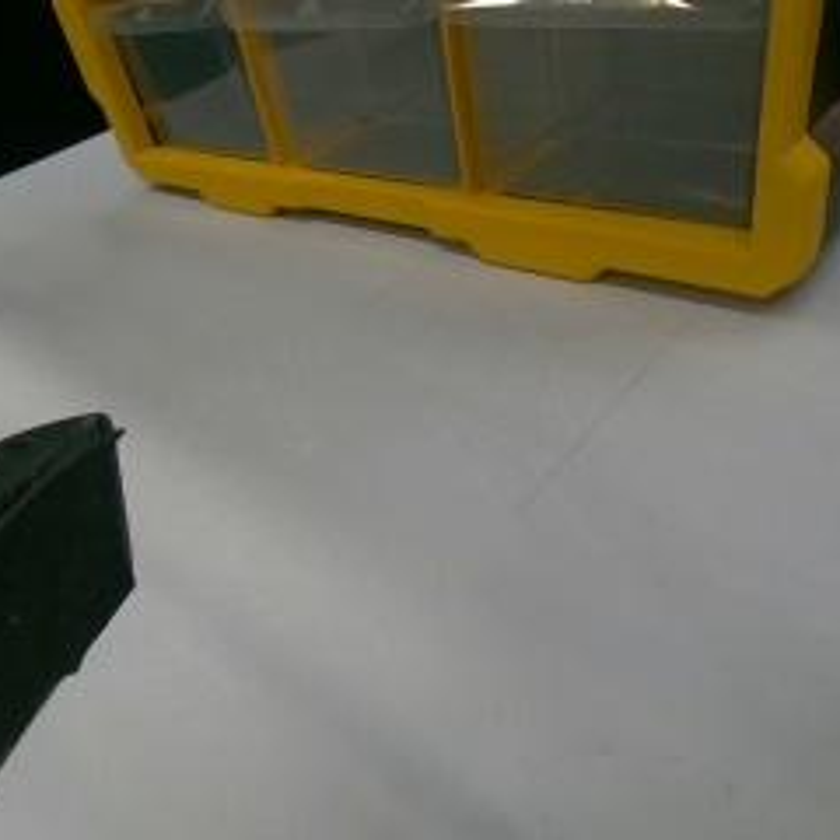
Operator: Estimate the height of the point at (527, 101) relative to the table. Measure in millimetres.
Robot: about 64 mm
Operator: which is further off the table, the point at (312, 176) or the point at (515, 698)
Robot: the point at (312, 176)
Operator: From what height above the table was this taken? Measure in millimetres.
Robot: about 151 mm
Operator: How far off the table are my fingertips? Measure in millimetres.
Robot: about 76 mm
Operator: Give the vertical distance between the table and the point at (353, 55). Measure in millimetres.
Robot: about 79 mm
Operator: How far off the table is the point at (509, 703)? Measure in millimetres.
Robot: about 0 mm
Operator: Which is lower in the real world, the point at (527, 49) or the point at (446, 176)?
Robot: the point at (446, 176)
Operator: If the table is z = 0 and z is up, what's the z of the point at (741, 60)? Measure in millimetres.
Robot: about 81 mm
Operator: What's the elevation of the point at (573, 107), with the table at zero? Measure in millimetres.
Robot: about 63 mm
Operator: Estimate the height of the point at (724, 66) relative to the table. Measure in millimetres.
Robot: about 79 mm
